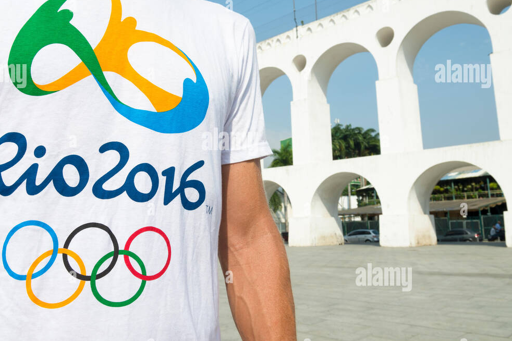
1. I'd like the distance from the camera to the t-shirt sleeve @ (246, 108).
The camera is separated from the t-shirt sleeve @ (246, 108) by 826 mm.
